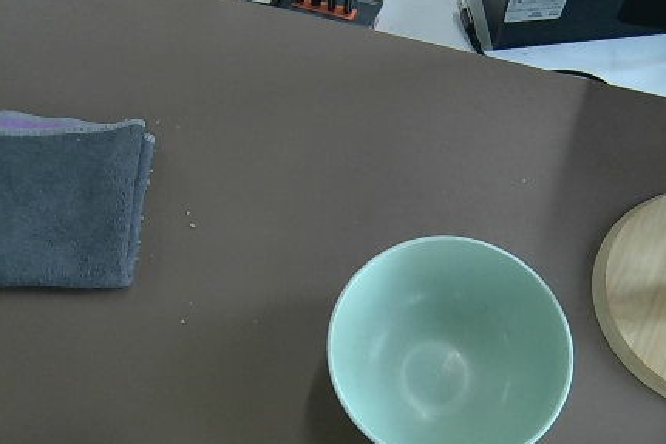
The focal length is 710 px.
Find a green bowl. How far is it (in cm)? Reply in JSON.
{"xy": [451, 351], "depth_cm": 43.9}
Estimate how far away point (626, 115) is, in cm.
51.1
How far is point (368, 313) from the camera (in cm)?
42.1
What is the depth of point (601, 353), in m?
0.450
